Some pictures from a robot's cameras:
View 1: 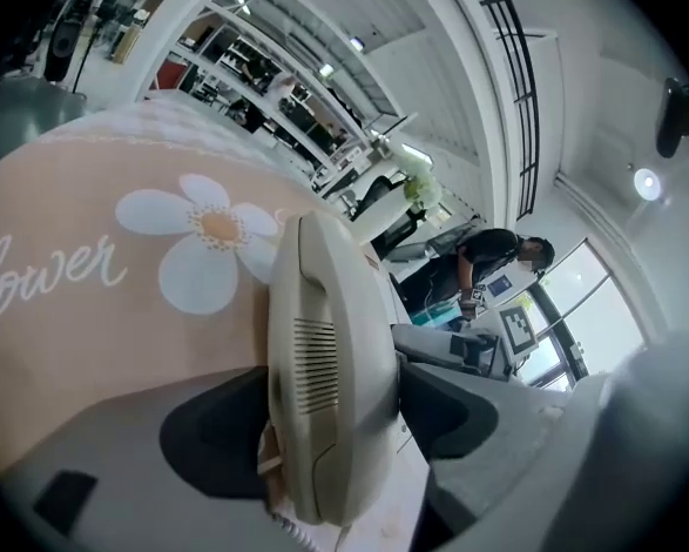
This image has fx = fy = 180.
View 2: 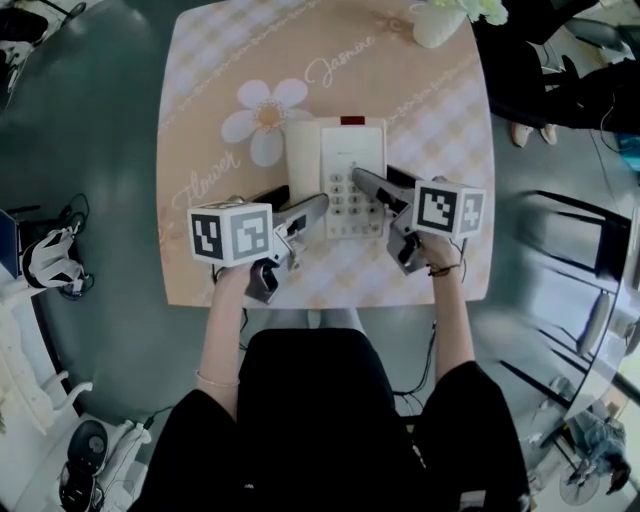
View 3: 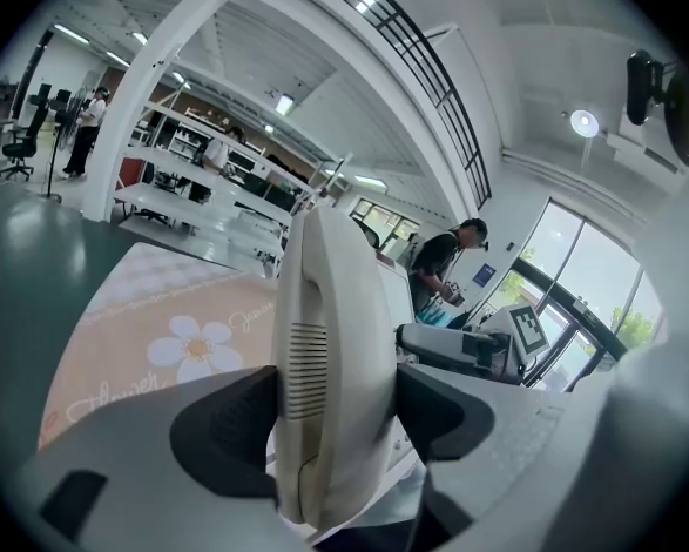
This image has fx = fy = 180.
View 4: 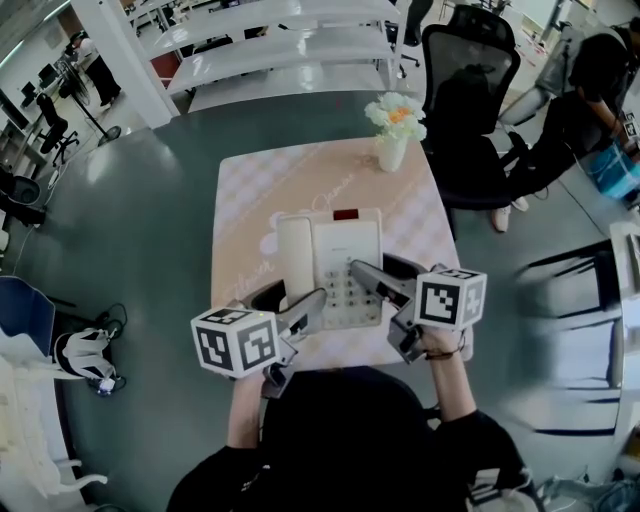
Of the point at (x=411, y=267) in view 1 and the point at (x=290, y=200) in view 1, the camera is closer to the point at (x=290, y=200) in view 1.
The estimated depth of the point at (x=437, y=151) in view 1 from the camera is two hundred ninety-two centimetres.
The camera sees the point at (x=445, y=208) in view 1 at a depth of four hundred one centimetres.
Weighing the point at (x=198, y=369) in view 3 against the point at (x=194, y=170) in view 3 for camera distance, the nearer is the point at (x=198, y=369) in view 3.
